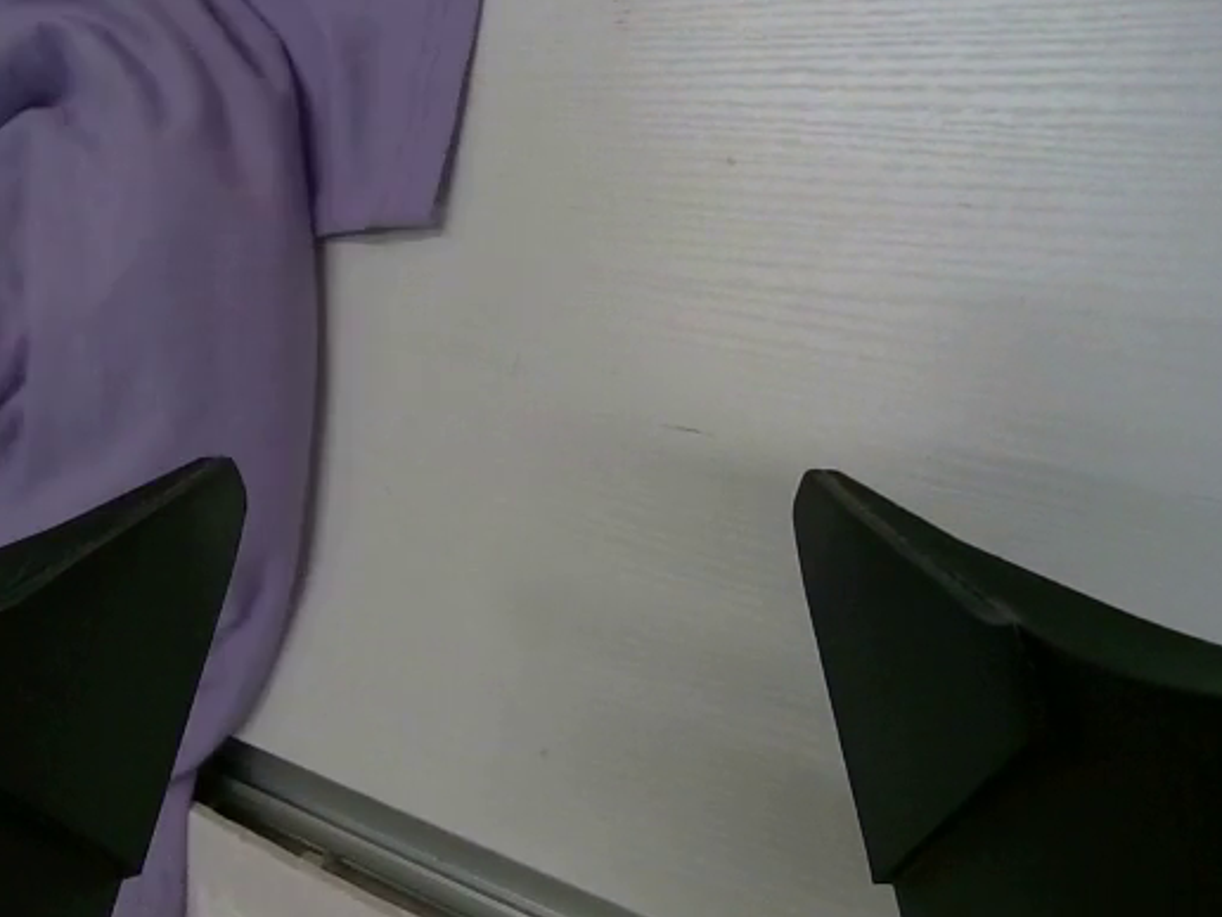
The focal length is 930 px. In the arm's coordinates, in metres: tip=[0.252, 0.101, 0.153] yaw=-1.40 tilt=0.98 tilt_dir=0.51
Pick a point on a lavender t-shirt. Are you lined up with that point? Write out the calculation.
Lavender t-shirt: at (107, 207)
Spot straight below the gripper: (740, 448)
Gap right in the picture ≈ -0.218 m
Gap up in the picture ≈ 0.081 m
Picture right, in the arm's axes = (cos(yaw), sin(yaw)) = (cos(-1.40), sin(-1.40)) = (0.170, -0.985)
Picture up, in the arm's axes = (-sin(yaw), cos(yaw)) = (0.985, 0.170)
Move = gap right × picture right + gap up × picture up = -0.218 × (0.170, -0.985) + 0.081 × (0.985, 0.170) = (0.043, 0.229) m
Target = tip + move = (0.252, 0.101) + (0.043, 0.229) = (0.295, 0.330) m
Distance to move = √(0.043² + 0.229²) = 0.233 m
Lined up (within 0.02 m)? 0.233 ≥ 0.02, so no
